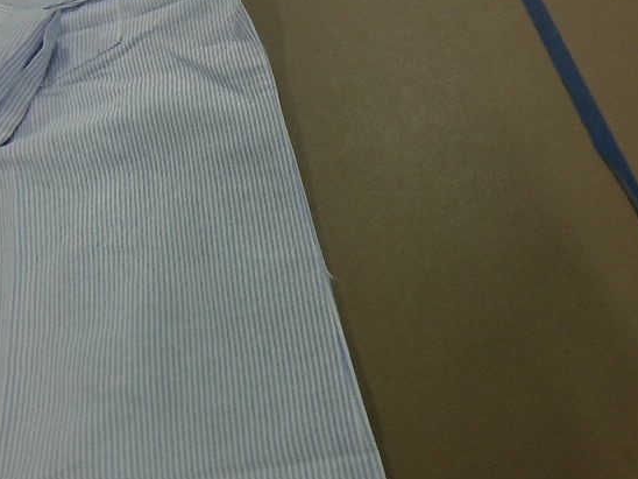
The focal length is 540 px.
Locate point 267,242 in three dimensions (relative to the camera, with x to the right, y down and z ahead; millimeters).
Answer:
(-25, 2, 254)

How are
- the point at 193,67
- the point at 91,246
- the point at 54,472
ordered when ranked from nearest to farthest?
the point at 54,472 < the point at 91,246 < the point at 193,67

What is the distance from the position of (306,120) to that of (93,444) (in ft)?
0.598

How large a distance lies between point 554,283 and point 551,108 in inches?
3.54

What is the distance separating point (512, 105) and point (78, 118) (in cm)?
23.5

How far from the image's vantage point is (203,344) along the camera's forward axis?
9.41 inches

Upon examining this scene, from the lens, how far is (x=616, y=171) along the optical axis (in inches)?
9.58

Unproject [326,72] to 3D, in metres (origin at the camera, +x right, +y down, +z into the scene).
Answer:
(0.004, -0.091, 0.293)

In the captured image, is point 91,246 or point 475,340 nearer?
point 475,340

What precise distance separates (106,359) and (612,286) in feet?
0.721

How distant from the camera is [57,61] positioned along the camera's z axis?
32.8cm

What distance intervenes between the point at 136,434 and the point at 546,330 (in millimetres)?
176

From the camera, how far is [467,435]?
20.8 centimetres

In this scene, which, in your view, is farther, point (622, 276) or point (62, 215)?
point (62, 215)

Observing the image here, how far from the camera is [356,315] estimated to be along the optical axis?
0.769 ft

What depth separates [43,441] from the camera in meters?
0.230

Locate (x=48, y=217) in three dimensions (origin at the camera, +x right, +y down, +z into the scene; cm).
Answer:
(-14.1, -1.2, 28.0)

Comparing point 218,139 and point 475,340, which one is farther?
point 218,139

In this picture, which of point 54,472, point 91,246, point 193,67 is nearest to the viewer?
point 54,472

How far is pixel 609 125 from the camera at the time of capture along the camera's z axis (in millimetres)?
253

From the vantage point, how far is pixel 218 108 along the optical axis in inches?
11.34

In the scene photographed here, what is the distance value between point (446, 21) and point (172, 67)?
156 millimetres

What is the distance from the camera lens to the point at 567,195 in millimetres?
242
